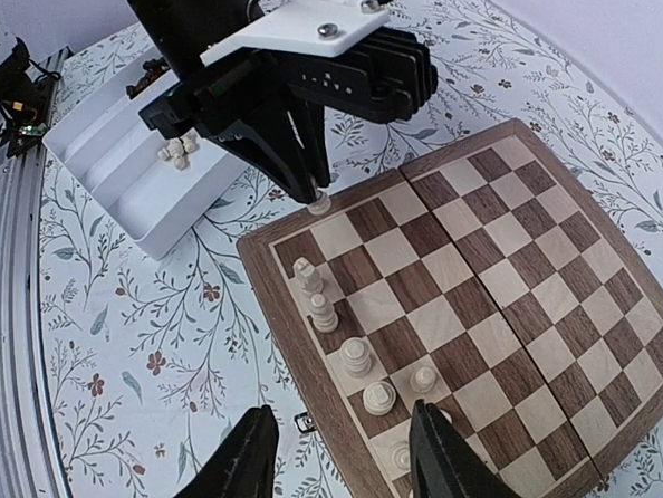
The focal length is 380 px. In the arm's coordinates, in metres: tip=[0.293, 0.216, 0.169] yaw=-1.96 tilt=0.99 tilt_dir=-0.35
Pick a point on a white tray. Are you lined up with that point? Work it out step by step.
White tray: at (104, 145)
Spot straight below the gripper: (353, 430)
Gap right in the image ≈ -0.281 m
Gap up in the image ≈ 0.284 m
Image right, in the arm's axes = (cos(yaw), sin(yaw)) = (cos(-1.96), sin(-1.96)) = (-0.379, -0.925)
Image up, in the arm's axes = (-sin(yaw), cos(yaw)) = (0.925, -0.379)
Move = gap right * image right + gap up * image up = -0.281 * (-0.379, -0.925) + 0.284 * (0.925, -0.379) = (0.369, 0.152) m
Goal = tip + move = (0.293, 0.216) + (0.369, 0.152) = (0.662, 0.368) m
Length of the move = sqrt(0.369^2 + 0.152^2) = 0.399 m
Lined up (within 0.02 m)? 0.399 >= 0.02, so no
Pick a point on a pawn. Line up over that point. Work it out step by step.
Pawn: at (325, 318)
Spot straight below the gripper: (353, 430)
Gap right in the image ≈ -0.017 m
Gap up in the image ≈ 0.073 m
Image right, in the arm's axes = (cos(yaw), sin(yaw)) = (cos(-1.96), sin(-1.96)) = (-0.379, -0.925)
Image up, in the arm's axes = (-sin(yaw), cos(yaw)) = (0.925, -0.379)
Move = gap right * image right + gap up * image up = -0.017 * (-0.379, -0.925) + 0.073 * (0.925, -0.379) = (0.074, -0.012) m
Goal = tip + move = (0.293, 0.216) + (0.074, -0.012) = (0.367, 0.204) m
Length of the move = sqrt(0.074^2 + (-0.012)^2) = 0.075 m
Lined up before moving (within 0.02 m)? 0.075 >= 0.02, so no
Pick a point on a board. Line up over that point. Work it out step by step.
Board: at (473, 262)
Spot straight below the gripper: (353, 430)
Gap right in the image ≈ 0.089 m
Gap up in the image ≈ 0.109 m
Image right, in the arm's axes = (cos(yaw), sin(yaw)) = (cos(-1.96), sin(-1.96)) = (-0.379, -0.925)
Image up, in the arm's axes = (-sin(yaw), cos(yaw)) = (0.925, -0.379)
Move = gap right * image right + gap up * image up = 0.089 * (-0.379, -0.925) + 0.109 * (0.925, -0.379) = (0.067, -0.124) m
Goal = tip + move = (0.293, 0.216) + (0.067, -0.124) = (0.360, 0.092) m
Length of the move = sqrt(0.067^2 + (-0.124)^2) = 0.141 m
Lined up before moving (within 0.02 m)? 0.141 >= 0.02, so no
